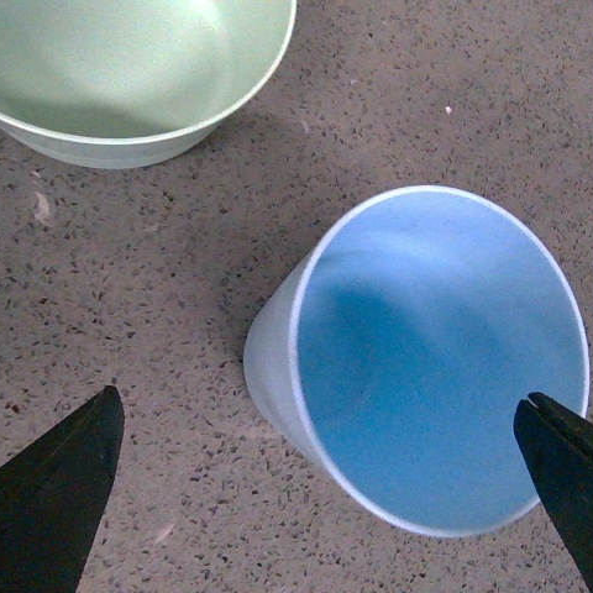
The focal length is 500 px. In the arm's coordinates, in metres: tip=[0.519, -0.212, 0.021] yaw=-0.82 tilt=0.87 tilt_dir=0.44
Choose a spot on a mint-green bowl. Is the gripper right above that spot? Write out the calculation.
Mint-green bowl: at (116, 83)
Spot straight below the gripper: (215, 422)
Gap right in the picture ≈ -0.047 m
Gap up in the picture ≈ 0.117 m
Picture right, in the arm's axes = (cos(yaw), sin(yaw)) = (cos(-0.82), sin(-0.82)) = (0.682, -0.731)
Picture up, in the arm's axes = (-sin(yaw), cos(yaw)) = (0.731, 0.682)
Move = gap right × picture right + gap up × picture up = -0.047 × (0.682, -0.731) + 0.117 × (0.731, 0.682) = (0.053, 0.114) m
Goal = tip + move = (0.519, -0.212) + (0.053, 0.114) = (0.572, -0.098) m
Length of the move = √(0.053² + 0.114²) = 0.126 m
Lined up (within 0.02 m)? 0.126 ≥ 0.02, so no
